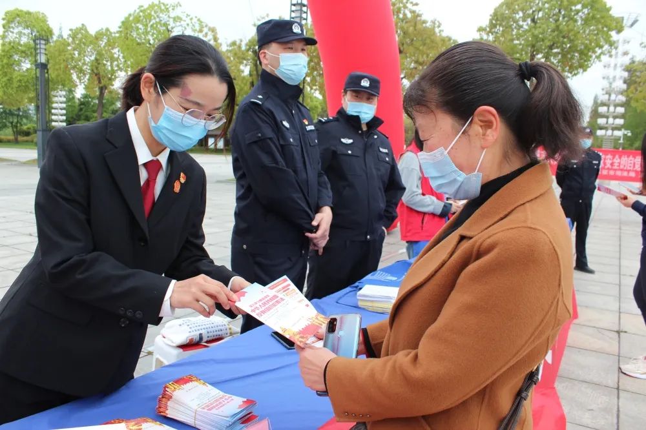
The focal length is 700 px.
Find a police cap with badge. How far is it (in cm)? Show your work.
Position in the image: (281, 32)
Opposite edges: (256, 31), (316, 39)
Size in pixels = √((316 − 256)² + (39 − 31)²) = 61 px
True size ≈ 20.2 cm
Distance from the camera = focal length × true size ÷ size in pixels = 700 × 20.2 ÷ 61 = 231.8 cm
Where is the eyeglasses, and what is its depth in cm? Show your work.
Position in the image: (197, 115)
Opposite edges: (157, 88), (219, 126)
Size in pixels = √((219 − 157)² + (126 − 88)²) = 73 px
True size ≈ 16.1 cm
Distance from the camera = focal length × true size ÷ size in pixels = 700 × 16.1 ÷ 73 = 154.4 cm
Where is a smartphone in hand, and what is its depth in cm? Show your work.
Position in the image: (342, 336)
Opposite edges: (323, 395), (349, 314)
Size in pixels = √((349 − 323)² + (395 − 314)²) = 85 px
True size ≈ 16.1 cm
Distance from the camera = focal length × true size ÷ size in pixels = 700 × 16.1 ÷ 85 = 132.6 cm
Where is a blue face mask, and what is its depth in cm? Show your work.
Position in the image: (450, 173)
Opposite edges: (420, 152), (477, 195)
Size in pixels = √((477 − 420)² + (195 − 152)²) = 71 px
True size ≈ 13.0 cm
Distance from the camera = focal length × true size ÷ size in pixels = 700 × 13.0 ÷ 71 = 128.2 cm
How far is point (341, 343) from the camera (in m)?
1.317
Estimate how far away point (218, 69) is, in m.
1.505
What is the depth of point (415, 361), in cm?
112.6
